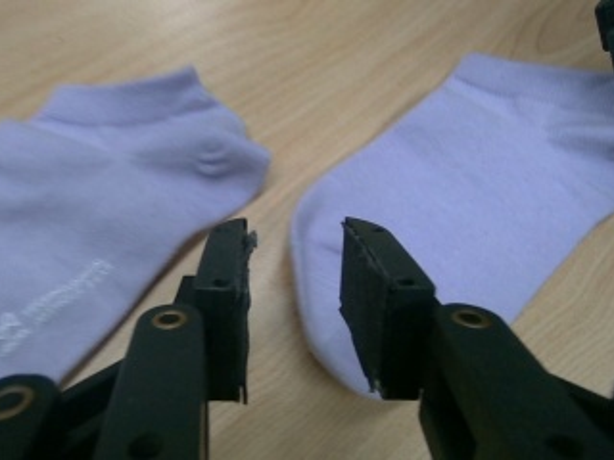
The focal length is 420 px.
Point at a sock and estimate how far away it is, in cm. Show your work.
Position in the image: (511, 160)
Edge pixels: (392, 128), (532, 294)
Size in pixels = √((532 - 392)² + (294 - 128)²) = 217 px
True size ≈ 8.2 cm
Distance = focal length × true size / size in pixels = 420 × 8.2 / 217 = 15.9 cm
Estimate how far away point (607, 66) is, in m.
0.202
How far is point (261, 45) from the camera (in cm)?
19.6
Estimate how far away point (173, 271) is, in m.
0.147
